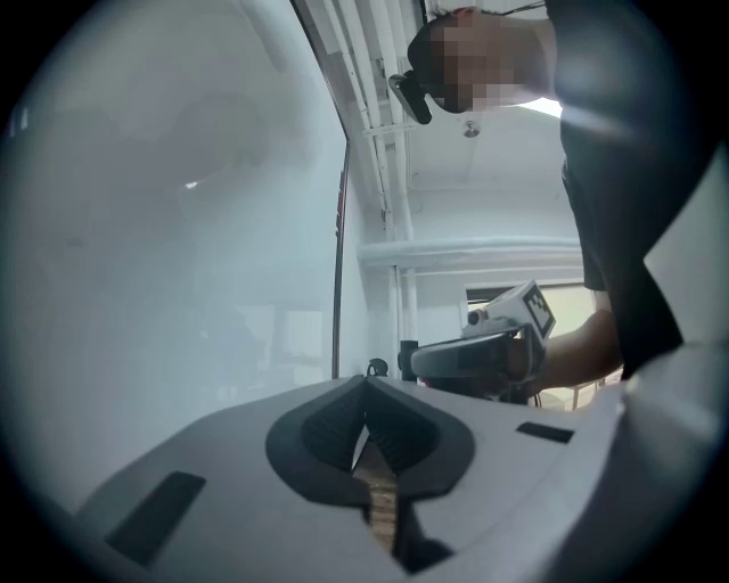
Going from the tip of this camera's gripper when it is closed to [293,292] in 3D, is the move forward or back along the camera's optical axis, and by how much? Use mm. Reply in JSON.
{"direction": "forward", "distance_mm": 60}

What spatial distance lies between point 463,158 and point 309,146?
2639 millimetres

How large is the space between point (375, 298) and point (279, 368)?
1962 millimetres

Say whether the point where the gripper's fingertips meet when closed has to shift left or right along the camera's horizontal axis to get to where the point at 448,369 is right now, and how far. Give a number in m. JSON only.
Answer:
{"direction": "right", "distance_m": 0.066}

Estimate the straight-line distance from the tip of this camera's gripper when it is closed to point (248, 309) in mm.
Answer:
103

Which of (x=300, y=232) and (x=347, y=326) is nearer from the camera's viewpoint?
(x=300, y=232)

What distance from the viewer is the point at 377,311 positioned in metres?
2.047

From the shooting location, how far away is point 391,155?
1.642m

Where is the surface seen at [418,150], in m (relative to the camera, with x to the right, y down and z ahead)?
(0.674, -1.811, 1.784)

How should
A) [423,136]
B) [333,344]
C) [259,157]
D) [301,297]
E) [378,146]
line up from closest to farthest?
1. [259,157]
2. [301,297]
3. [333,344]
4. [378,146]
5. [423,136]

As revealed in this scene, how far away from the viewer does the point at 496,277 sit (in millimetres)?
1880

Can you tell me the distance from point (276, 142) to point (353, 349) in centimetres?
148.5

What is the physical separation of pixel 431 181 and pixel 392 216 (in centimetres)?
90.1

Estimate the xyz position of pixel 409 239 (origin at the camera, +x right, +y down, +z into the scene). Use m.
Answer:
(0.431, -0.519, 1.630)

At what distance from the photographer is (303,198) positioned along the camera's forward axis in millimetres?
189

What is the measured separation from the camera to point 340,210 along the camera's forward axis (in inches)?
11.93

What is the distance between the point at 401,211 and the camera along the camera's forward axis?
176.3 centimetres

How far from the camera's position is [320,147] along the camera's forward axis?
8.96 inches

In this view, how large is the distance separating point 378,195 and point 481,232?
1.337m

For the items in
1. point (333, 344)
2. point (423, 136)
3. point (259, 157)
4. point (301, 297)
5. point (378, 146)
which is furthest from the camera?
point (423, 136)

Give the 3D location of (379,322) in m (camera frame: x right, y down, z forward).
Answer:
(0.165, 0.363, 2.001)

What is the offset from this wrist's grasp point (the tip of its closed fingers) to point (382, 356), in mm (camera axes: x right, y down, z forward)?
(175, 676, 1744)

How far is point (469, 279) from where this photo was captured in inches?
75.25

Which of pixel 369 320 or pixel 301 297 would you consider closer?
pixel 301 297

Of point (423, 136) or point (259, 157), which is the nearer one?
point (259, 157)

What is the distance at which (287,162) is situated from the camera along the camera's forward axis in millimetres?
152

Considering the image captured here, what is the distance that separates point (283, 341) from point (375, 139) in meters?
1.719
